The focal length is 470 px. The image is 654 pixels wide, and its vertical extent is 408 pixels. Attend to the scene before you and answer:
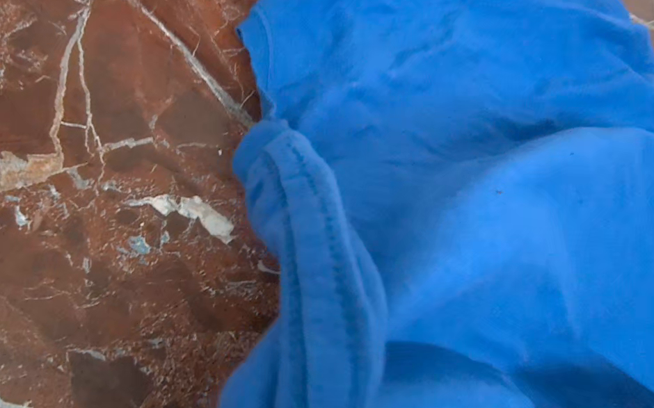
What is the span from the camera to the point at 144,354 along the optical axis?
20.3 cm

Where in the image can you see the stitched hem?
(318, 225)

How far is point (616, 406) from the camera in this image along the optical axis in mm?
285

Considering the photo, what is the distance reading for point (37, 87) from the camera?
8.56 inches

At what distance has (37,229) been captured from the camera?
0.198 meters

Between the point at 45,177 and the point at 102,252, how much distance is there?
0.046 meters

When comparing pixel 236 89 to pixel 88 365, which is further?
pixel 236 89

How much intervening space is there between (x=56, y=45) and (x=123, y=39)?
37 millimetres

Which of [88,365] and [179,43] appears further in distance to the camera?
[179,43]

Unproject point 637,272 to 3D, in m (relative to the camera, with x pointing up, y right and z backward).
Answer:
(-0.036, 0.174, -0.318)

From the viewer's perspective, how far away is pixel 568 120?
35.0cm

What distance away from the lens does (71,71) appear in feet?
0.746

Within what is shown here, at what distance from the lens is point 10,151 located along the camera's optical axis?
202mm

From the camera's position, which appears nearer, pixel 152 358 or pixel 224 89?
pixel 152 358

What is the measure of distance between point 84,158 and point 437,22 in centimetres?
25.1

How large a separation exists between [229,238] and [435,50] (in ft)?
0.618

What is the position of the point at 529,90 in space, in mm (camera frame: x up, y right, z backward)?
(74, 132, -352)

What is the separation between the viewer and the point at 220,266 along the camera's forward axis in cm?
23.1
